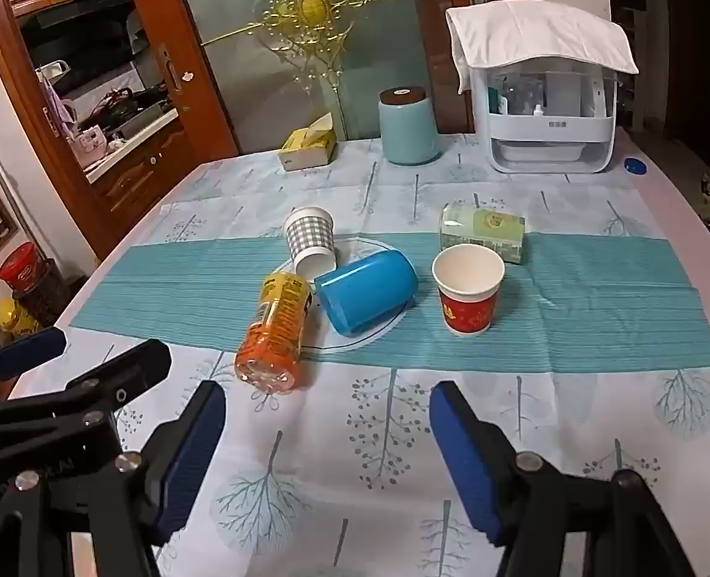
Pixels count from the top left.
How far does the red paper cup at column 468, row 290 lie from the point of view of this shot? In m, please. Around 0.350 meters.
Find out if the blue plastic cup at column 366, row 291 is farther than 0.21 meters from the camera
(Y/N) Y.
Range to the checked paper cup at column 310, row 239? In m, please. Around 0.464 meters.
How far would I have to move to get from the blue plastic cup at column 366, row 291 to the checked paper cup at column 310, row 239 in a straight line? In m, please. Around 0.118 meters.
what is distance between the red paper cup at column 468, row 290 and the point at column 230, row 251
In m, please. Around 0.395 meters.
